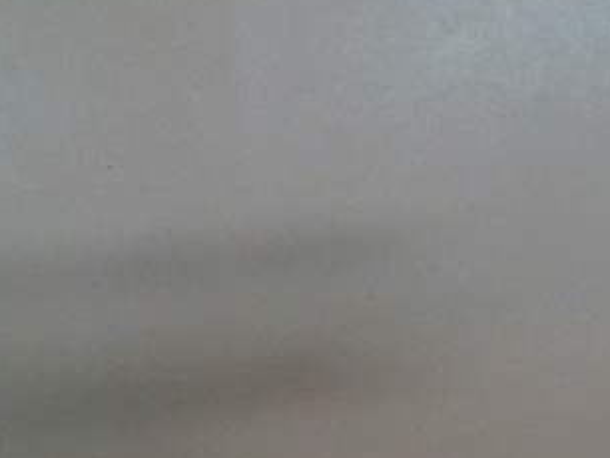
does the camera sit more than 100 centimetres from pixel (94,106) No
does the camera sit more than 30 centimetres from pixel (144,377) Yes
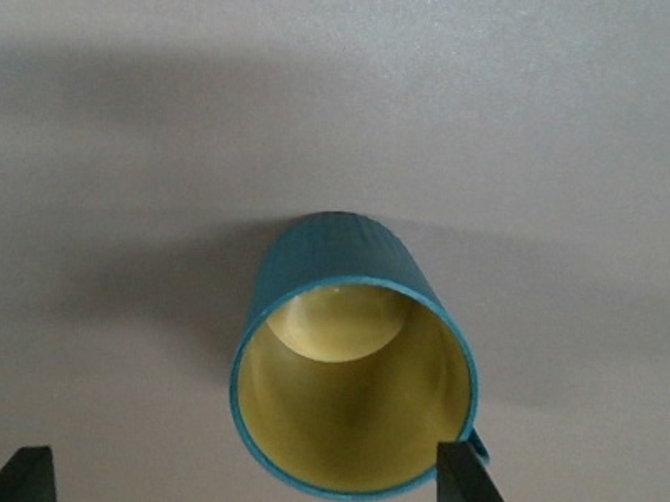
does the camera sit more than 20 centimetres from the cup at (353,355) Yes
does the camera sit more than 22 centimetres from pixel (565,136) Yes
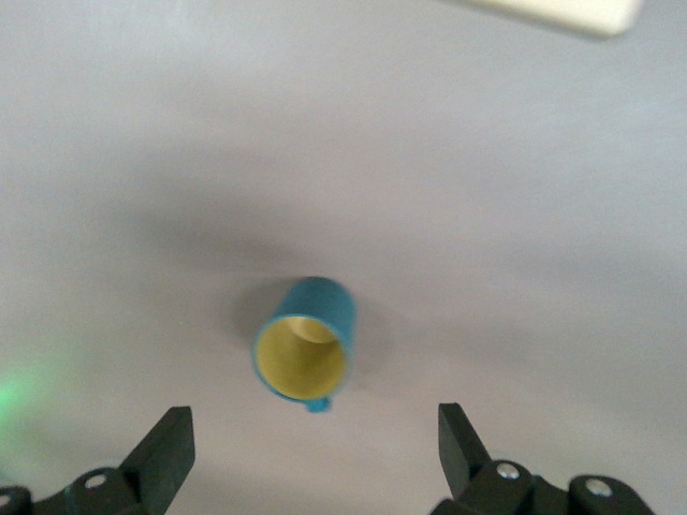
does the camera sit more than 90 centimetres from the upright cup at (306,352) No
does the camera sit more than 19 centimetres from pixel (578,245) Yes
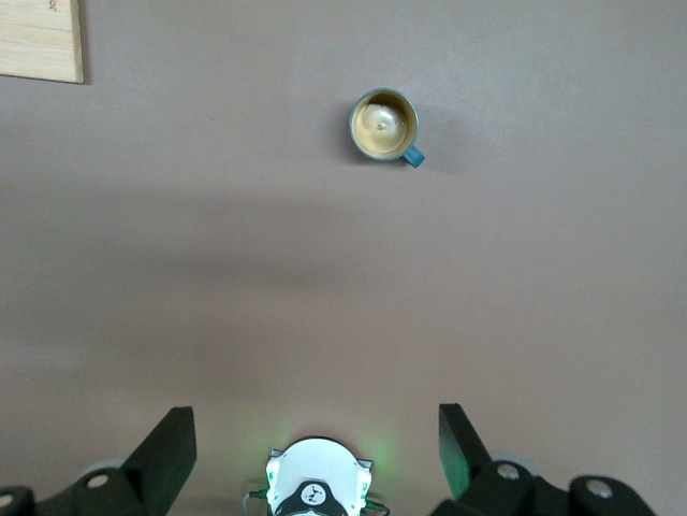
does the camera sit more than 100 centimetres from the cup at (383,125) No
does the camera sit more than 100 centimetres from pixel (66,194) No
